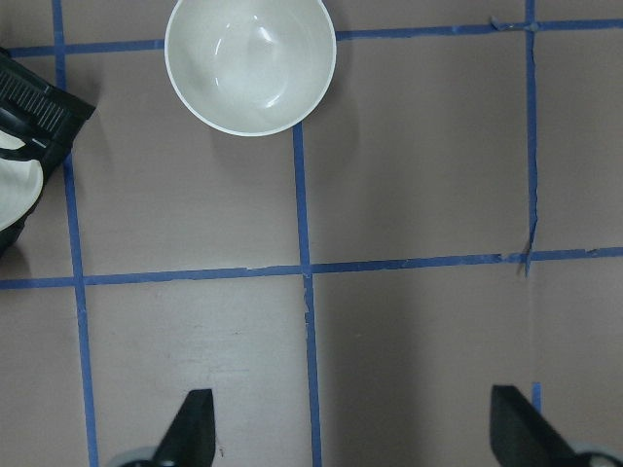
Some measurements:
Please find the distance between the white bowl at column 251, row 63 and the gripper's fingertips. In mm, please. Reply in plain English.
Answer: My estimate: 378 mm.
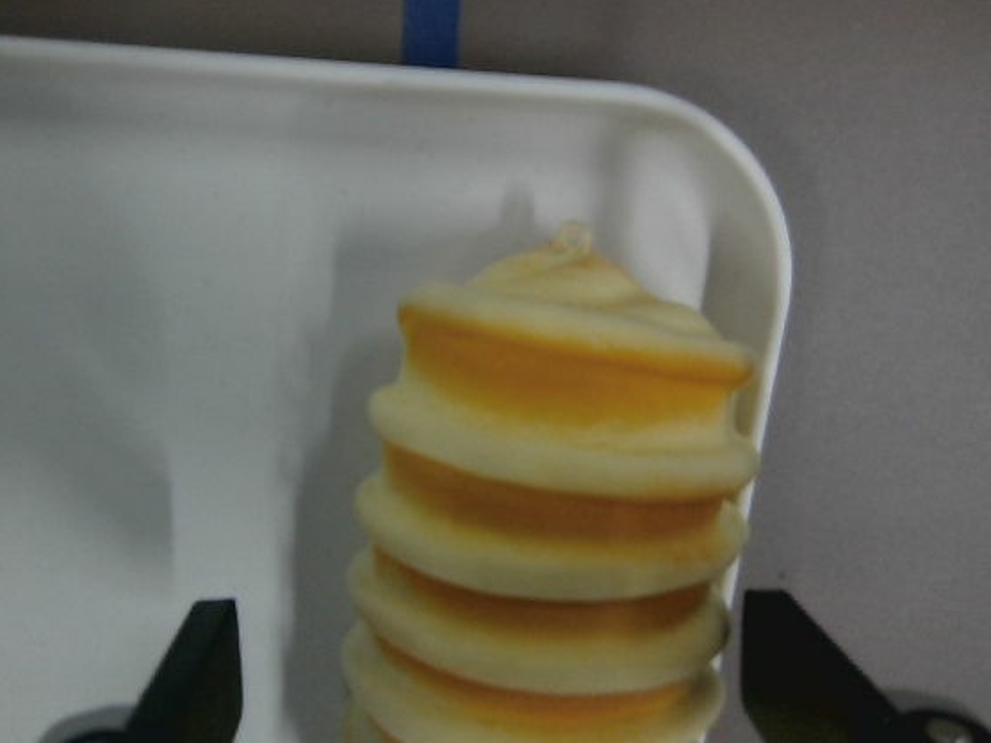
Please find the distance between the bread at column 564, row 492 and the gripper's fingertips. In mm, please. Reply in plain English.
Answer: My estimate: 55 mm.
